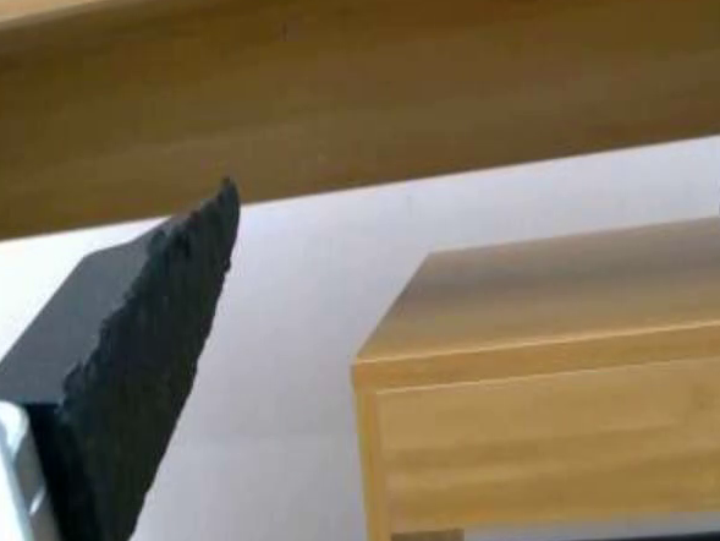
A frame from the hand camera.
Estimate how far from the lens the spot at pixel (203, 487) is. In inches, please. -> The camera is 42.5 in from the spot at pixel (203, 487).
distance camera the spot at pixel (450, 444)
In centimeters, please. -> The camera is 36.5 cm from the spot at pixel (450, 444).
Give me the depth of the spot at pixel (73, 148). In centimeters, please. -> Roughly 81.0 cm.
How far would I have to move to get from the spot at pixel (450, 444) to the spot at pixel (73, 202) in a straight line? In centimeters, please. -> Just about 64.0 cm.
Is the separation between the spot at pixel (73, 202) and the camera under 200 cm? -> yes
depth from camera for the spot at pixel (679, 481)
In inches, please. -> 13.2 in, roughly.
